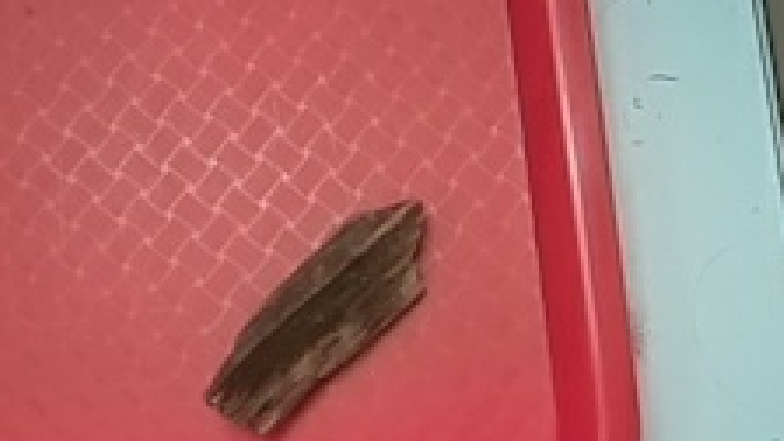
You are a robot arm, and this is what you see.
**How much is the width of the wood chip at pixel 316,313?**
~2.7 centimeters

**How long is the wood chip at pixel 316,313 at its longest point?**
~7.2 centimeters

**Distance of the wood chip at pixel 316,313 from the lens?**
~29.0 centimeters

